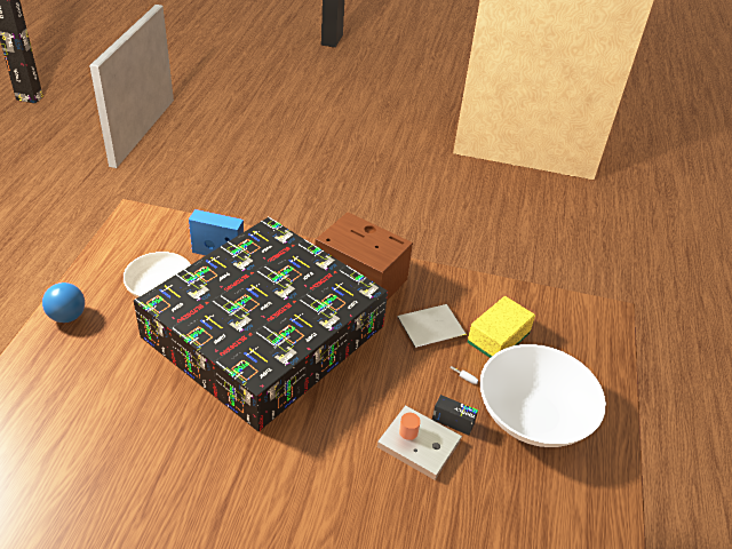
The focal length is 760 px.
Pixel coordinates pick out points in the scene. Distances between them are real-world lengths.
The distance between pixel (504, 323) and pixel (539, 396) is 115 millimeters.
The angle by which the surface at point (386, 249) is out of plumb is 90°.
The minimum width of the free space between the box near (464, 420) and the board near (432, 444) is 8 millimeters.
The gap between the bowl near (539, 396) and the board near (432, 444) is 46 millimeters.
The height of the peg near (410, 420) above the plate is 24 millimeters.
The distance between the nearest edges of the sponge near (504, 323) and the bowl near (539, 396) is 18 millimeters.
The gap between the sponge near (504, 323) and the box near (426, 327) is 6 millimeters.
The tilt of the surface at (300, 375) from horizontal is 90°.
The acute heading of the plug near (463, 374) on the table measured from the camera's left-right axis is 36°.
